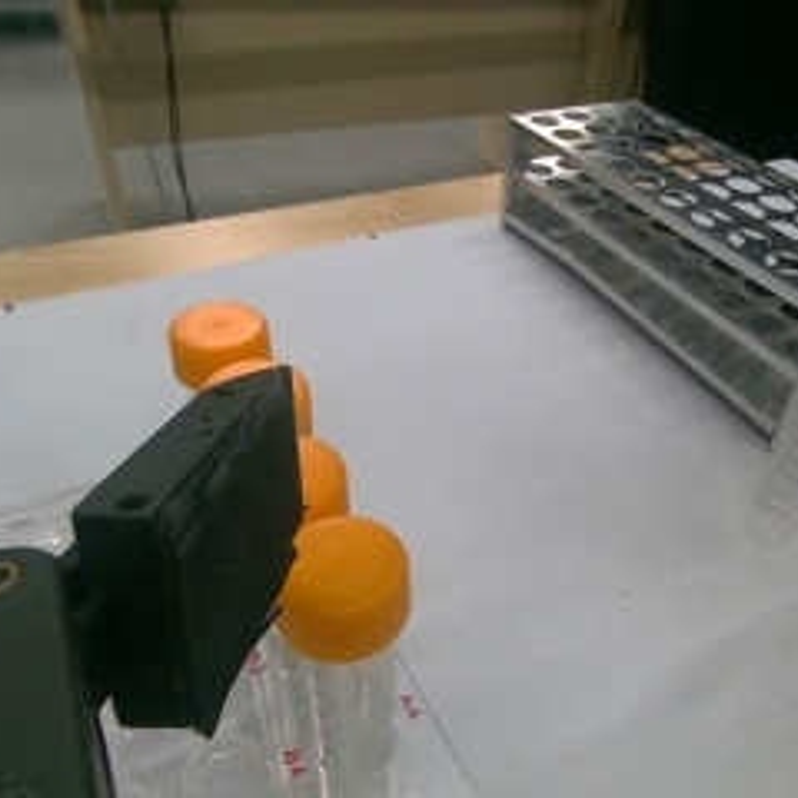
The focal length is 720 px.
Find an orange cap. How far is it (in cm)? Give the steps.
Pixel: (344, 620)
Endpoints: (331, 660), (366, 521)
Apparent span = √((366 − 331)² + (660 − 521)²) = 143 px
True span ≈ 2.1 cm
Depth = focal length × true span ÷ apparent span = 720 × 2.1 ÷ 143 = 10.6 cm
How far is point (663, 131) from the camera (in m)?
0.435
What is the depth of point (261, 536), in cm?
8.4
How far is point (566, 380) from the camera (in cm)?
35.3
